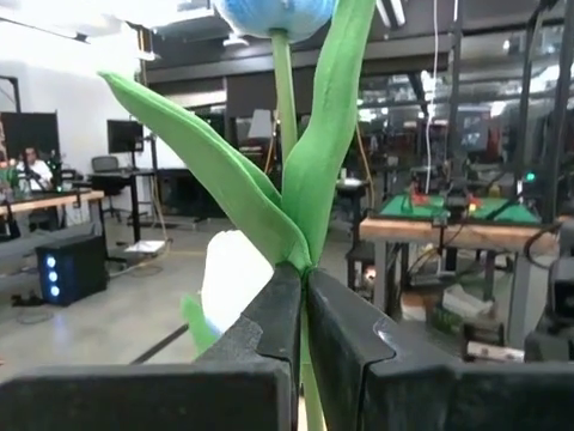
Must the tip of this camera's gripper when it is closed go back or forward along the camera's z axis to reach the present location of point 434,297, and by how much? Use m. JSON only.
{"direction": "forward", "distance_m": 2.143}

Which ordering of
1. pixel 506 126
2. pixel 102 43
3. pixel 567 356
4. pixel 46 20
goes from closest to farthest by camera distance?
pixel 567 356, pixel 506 126, pixel 46 20, pixel 102 43

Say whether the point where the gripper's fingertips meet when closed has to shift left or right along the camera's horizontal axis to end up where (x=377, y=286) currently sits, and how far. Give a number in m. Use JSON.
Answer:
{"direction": "right", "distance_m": 0.425}

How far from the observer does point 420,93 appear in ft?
15.572

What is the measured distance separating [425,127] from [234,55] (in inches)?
108.11

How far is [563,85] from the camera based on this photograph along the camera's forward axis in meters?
1.606

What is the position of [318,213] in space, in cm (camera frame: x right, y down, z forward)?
(0.9, 0.0, 11.2)

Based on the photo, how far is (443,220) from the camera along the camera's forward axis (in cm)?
175.1

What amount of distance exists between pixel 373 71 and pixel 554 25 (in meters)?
1.815

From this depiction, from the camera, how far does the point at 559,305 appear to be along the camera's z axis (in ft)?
1.095

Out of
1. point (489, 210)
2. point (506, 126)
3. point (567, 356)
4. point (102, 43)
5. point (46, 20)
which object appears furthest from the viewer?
point (102, 43)

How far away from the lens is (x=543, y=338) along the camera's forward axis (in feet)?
1.062

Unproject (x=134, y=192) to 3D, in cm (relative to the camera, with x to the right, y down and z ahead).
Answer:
(-177.9, -27.1, 442.0)

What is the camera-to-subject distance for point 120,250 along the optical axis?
426.9cm

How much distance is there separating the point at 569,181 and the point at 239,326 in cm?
274.4

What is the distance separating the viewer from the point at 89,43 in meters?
4.923

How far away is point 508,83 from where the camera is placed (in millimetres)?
4483

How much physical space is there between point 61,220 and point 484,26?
5.022 meters

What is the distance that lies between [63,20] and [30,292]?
3.244m

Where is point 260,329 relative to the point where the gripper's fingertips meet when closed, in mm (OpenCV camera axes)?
(-9, 0, -41)

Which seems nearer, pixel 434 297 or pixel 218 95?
pixel 434 297

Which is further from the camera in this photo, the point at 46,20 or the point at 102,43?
the point at 102,43

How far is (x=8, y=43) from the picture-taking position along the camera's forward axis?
14.177 feet

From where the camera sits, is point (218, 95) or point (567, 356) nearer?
point (567, 356)

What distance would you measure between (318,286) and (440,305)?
86.48 inches

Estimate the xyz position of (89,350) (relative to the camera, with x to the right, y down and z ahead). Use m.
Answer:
(-1.270, 0.863, 2.396)

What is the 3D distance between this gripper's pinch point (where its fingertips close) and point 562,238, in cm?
37.8
